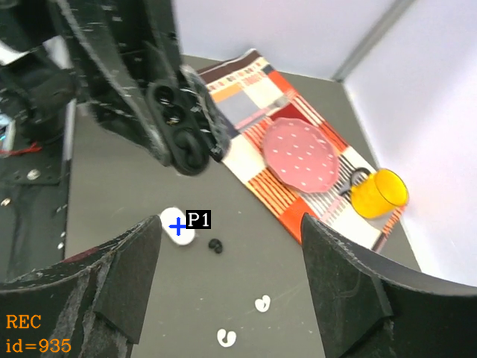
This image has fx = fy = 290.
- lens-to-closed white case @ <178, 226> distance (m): 0.473
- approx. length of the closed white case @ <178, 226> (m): 0.067
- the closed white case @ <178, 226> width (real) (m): 0.041
